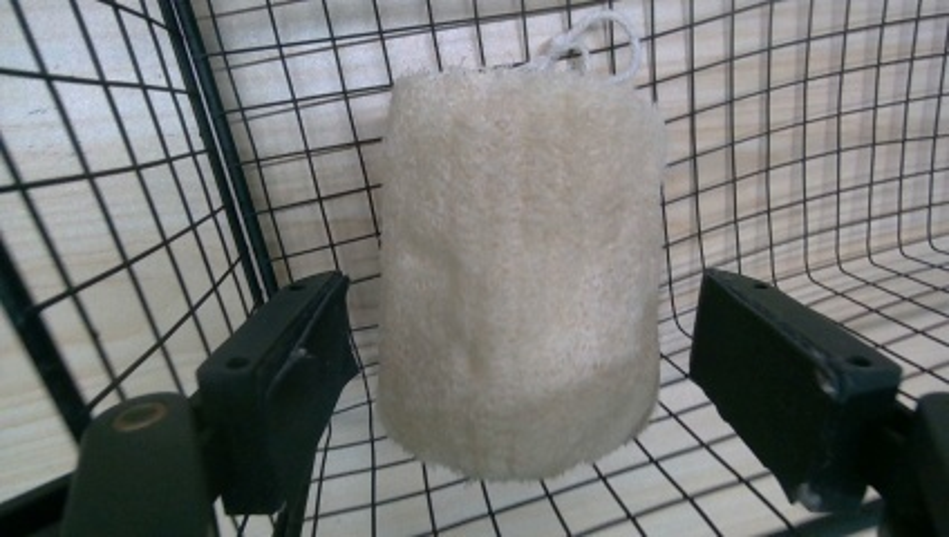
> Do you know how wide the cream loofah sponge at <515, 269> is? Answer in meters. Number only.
0.056
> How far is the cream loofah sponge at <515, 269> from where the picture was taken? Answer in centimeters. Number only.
8.7
